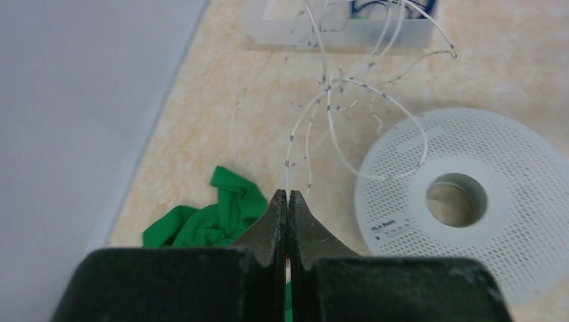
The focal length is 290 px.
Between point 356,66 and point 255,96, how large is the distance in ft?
0.554

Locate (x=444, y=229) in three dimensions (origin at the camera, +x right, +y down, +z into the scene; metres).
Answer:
(0.153, 0.068, 0.284)

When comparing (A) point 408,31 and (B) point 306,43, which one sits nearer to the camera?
(A) point 408,31

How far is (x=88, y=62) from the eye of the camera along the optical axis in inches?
17.44

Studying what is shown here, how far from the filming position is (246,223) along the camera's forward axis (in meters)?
0.404

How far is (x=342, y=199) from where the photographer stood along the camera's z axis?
0.390 m

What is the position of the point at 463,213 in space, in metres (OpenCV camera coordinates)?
(0.205, 0.062, 0.338)

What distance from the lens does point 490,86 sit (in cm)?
36.7

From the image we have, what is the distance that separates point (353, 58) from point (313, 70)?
6.4cm

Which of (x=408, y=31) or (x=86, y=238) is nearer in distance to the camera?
(x=408, y=31)

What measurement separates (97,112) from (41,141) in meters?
0.089

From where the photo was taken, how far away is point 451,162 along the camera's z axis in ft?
0.975

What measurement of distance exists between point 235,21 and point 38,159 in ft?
1.288

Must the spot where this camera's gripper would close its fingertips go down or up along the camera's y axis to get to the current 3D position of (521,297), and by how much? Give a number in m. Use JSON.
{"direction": "down", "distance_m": 0.100}

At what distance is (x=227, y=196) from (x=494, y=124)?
336mm

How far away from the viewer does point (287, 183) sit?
16.47 inches

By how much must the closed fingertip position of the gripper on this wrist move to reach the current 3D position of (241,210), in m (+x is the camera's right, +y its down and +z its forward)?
(-0.066, 0.050, 0.253)

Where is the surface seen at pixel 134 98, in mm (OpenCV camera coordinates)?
(-282, -113, 524)

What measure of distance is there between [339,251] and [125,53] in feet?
1.795

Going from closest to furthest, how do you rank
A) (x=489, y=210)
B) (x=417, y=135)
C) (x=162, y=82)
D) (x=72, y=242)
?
(x=489, y=210) → (x=417, y=135) → (x=72, y=242) → (x=162, y=82)

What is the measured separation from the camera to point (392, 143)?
1.058ft

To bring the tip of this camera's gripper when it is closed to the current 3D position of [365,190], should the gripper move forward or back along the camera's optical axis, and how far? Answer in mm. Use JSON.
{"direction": "forward", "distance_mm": 169}

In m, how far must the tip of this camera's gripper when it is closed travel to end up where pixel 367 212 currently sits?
0.186

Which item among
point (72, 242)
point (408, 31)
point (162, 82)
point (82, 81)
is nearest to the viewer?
point (408, 31)

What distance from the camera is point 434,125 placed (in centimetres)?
31.2

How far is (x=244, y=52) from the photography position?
1.695 feet

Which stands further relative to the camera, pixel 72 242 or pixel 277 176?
pixel 72 242
